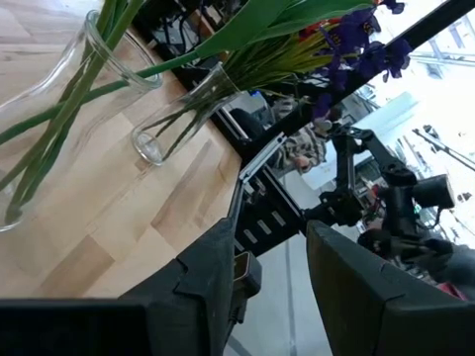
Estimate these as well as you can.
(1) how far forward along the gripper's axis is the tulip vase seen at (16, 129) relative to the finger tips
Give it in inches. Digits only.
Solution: 3
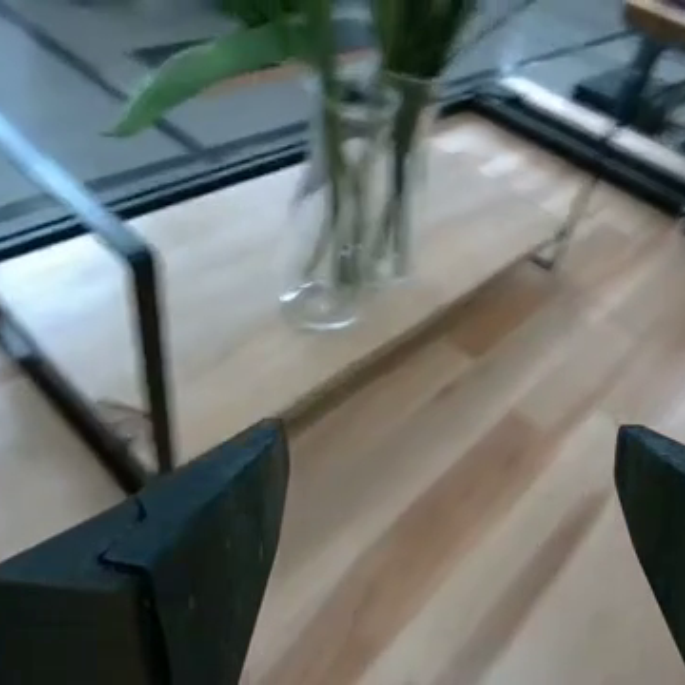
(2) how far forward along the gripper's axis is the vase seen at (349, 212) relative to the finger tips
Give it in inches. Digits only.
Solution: 10
